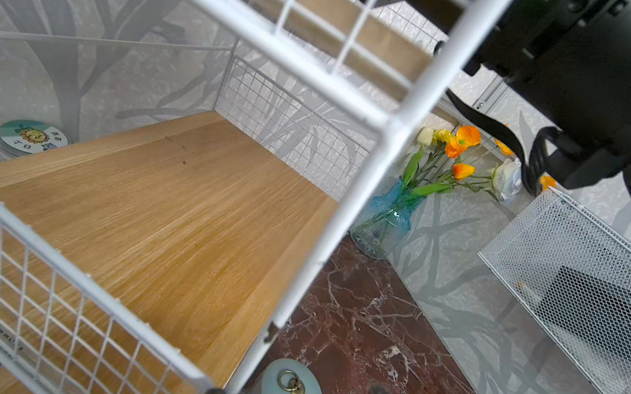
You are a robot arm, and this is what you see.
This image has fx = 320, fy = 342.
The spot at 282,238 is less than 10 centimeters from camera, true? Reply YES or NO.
NO
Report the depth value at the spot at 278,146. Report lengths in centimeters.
68.9 centimeters
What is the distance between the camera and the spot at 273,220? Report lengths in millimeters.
296 millimeters
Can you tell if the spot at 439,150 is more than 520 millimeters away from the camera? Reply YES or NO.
YES
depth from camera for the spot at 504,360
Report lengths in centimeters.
73.8 centimeters
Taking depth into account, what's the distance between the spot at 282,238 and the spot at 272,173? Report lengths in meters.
0.095 meters
